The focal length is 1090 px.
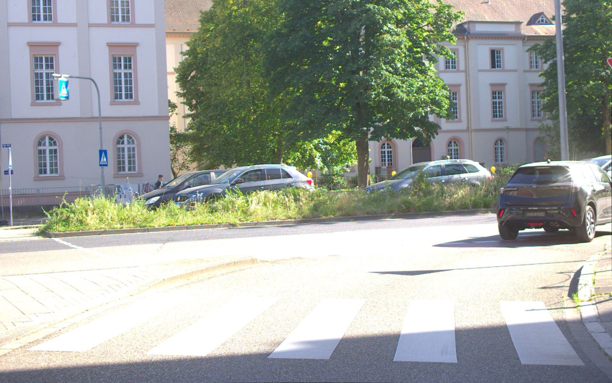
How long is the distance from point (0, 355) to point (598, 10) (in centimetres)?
5275

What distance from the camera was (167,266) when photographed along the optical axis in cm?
1712

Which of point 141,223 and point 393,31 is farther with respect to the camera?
point 393,31

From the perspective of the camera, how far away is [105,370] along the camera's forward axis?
8.29 m

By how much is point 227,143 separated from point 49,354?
5070 centimetres

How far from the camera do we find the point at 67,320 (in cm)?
1099

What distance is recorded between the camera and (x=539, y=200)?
20.2m

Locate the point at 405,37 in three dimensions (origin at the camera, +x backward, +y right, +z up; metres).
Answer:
(-50.24, 4.69, 6.86)

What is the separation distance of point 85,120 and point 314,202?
30077 mm

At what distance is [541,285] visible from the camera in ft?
46.5

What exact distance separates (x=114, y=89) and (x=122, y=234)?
1272 inches

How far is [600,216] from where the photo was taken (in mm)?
20566

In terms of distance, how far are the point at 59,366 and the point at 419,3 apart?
4715 cm

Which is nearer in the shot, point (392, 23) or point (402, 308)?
point (402, 308)

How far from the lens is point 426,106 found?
50512 mm

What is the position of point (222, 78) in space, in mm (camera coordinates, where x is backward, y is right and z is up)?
(-68311, -5082, 6750)

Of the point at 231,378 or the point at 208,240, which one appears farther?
the point at 208,240

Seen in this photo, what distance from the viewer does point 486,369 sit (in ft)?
28.1

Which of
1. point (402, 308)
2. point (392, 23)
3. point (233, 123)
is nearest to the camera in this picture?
point (402, 308)

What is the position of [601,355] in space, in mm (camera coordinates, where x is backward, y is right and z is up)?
(-9224, 2514, -1407)

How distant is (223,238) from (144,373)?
1611 cm

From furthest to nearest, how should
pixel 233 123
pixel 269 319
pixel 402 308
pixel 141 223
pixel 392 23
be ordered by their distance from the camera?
pixel 233 123 > pixel 392 23 > pixel 141 223 > pixel 402 308 > pixel 269 319

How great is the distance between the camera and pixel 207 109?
6988cm
